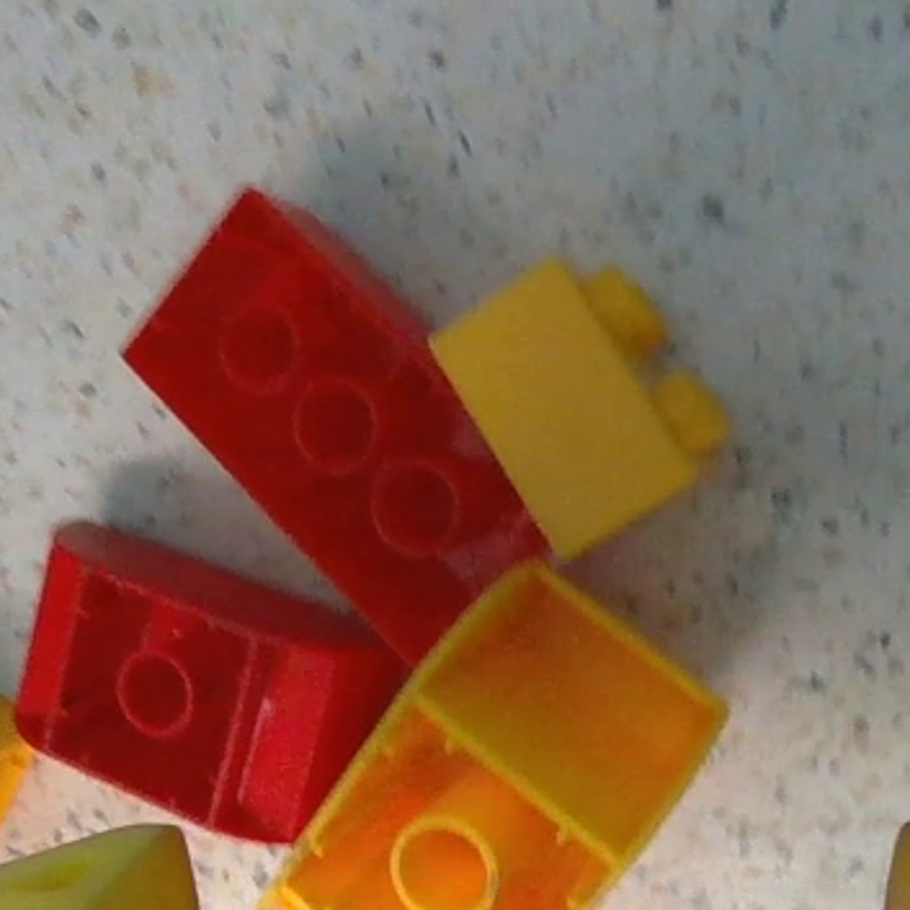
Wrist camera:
Q1. Counting pixel columns from the left edge, does the red lego near (277, 349) sit in a lower-numbered column than the yellow lego near (599, 442)?
A1. yes

Q2. Assuming grippers parked at each side edge of the image and the closer one picks things up, will the right gripper pick up the red lego near (277, 349)?
A2. no

